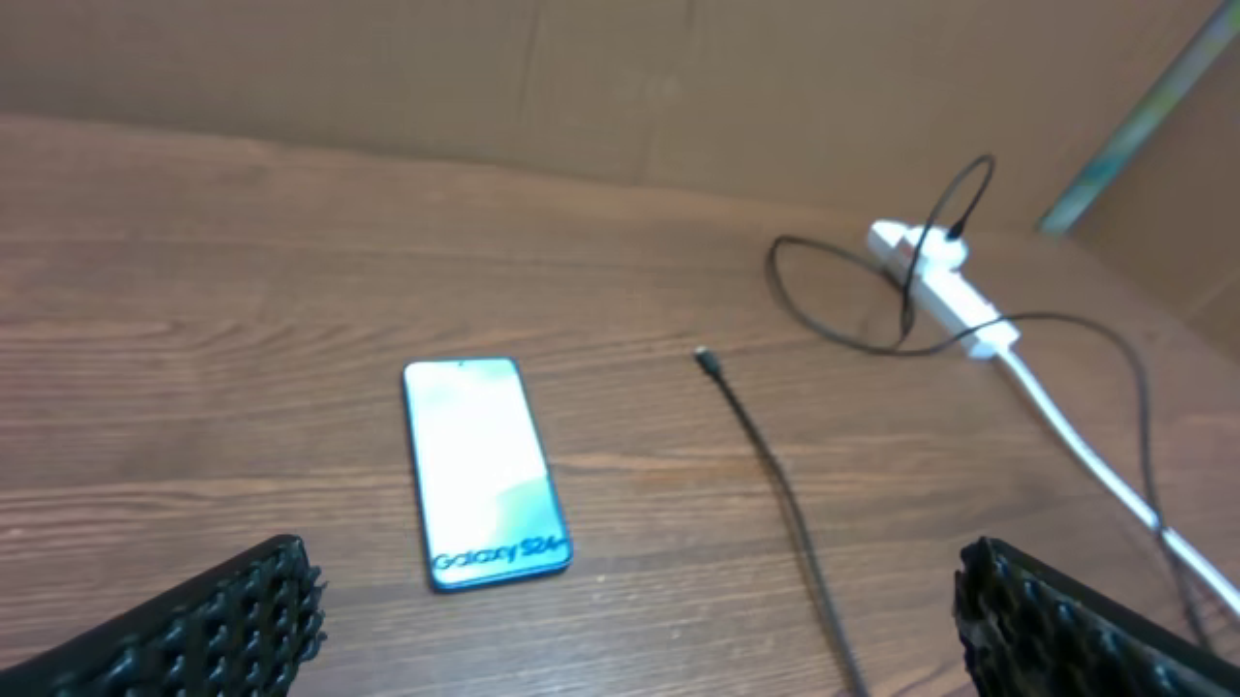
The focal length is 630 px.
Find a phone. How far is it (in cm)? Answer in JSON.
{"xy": [493, 515], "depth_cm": 34.9}
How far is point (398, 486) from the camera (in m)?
0.355
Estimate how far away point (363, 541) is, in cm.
32.7
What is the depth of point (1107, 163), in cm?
90.8
